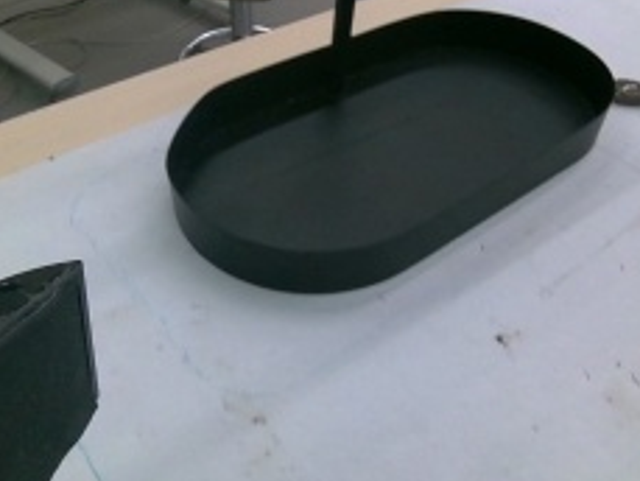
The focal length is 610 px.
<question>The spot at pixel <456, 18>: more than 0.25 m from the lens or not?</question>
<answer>Yep.</answer>
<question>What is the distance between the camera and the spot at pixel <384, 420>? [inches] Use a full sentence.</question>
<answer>The spot at pixel <384, 420> appears at a camera distance of 9.6 in.</answer>
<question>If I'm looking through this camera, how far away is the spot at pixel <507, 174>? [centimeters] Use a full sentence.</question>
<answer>The spot at pixel <507, 174> sits 31.5 cm from the camera.</answer>
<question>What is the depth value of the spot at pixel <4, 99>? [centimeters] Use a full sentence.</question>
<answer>The estimated depth of the spot at pixel <4, 99> from the camera is 149.2 cm.</answer>
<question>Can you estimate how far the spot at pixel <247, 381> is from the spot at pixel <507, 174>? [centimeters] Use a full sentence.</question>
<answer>Measured in 3D, the distance from the spot at pixel <507, 174> to the spot at pixel <247, 381> is 16.9 cm.</answer>
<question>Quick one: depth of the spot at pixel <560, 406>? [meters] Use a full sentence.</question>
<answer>The distance between the lens and the spot at pixel <560, 406> is 0.252 m.</answer>
